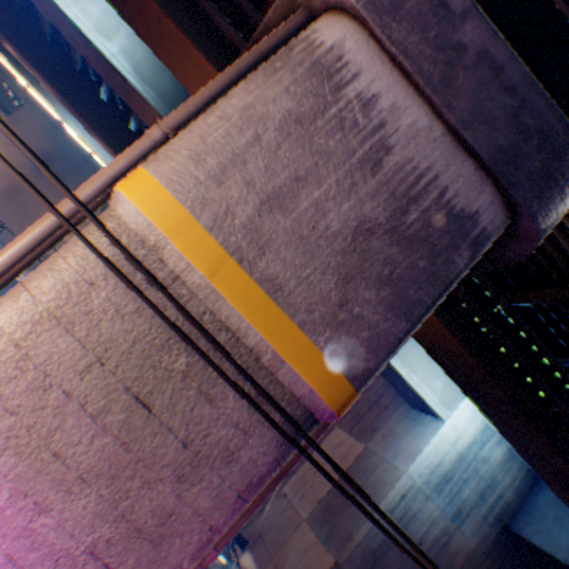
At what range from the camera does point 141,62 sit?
14.8m

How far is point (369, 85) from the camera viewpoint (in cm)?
596

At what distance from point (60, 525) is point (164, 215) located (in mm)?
2874

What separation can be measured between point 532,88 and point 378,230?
2.69 metres

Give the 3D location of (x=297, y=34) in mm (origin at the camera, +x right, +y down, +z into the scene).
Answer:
(170, -2920, 6305)

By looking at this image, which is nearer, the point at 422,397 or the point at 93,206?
the point at 93,206

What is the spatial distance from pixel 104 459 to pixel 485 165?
497 centimetres

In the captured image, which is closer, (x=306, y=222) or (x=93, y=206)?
(x=306, y=222)

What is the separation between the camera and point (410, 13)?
6.01 m

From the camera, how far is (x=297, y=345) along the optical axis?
5.73 m

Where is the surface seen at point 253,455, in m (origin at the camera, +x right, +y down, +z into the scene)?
(-0.27, 1.64, 5.68)

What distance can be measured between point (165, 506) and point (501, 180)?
490cm

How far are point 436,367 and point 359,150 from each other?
12.1m

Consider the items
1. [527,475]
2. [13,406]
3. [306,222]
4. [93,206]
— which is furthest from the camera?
[527,475]

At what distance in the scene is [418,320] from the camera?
6.18m

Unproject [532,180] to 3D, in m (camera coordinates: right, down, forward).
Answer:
(2.96, -1.25, 6.36)

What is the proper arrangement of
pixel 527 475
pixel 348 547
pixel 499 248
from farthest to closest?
pixel 527 475 → pixel 348 547 → pixel 499 248

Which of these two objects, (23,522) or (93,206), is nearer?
(23,522)

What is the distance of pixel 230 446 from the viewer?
18.4 ft

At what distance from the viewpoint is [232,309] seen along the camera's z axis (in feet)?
18.3

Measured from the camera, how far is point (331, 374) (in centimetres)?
582

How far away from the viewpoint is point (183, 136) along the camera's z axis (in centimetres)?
563

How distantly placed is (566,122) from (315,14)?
3308 mm
